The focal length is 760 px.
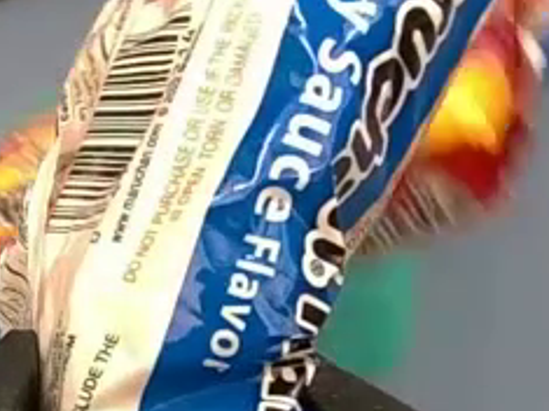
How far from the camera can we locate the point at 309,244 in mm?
81

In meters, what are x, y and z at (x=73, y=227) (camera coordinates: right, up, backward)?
(-0.024, -0.003, -0.089)

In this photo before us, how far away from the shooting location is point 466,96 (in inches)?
8.00

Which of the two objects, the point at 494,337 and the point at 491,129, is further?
the point at 494,337

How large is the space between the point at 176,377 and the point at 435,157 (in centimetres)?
13.9

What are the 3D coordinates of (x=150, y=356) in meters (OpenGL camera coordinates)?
(-0.012, -0.015, -0.075)

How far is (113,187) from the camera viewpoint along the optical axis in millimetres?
88

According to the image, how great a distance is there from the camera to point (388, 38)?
8.7 centimetres

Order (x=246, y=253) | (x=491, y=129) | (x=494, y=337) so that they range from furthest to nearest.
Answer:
(x=494, y=337) > (x=491, y=129) > (x=246, y=253)

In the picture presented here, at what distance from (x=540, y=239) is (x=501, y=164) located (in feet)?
0.445

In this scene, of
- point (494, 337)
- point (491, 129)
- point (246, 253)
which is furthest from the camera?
point (494, 337)

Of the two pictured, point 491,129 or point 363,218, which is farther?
point 491,129

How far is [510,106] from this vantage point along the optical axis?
7.90 inches

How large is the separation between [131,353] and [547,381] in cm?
22.8

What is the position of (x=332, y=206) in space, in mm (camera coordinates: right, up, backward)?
(6, 0, -83)

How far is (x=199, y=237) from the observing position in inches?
3.12

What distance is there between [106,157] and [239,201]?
0.021m

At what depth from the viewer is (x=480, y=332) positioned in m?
0.294

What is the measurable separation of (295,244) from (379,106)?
0.70 inches

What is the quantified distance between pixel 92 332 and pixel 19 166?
21.4 cm

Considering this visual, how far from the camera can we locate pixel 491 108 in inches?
7.80

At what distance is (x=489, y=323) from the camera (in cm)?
29.7
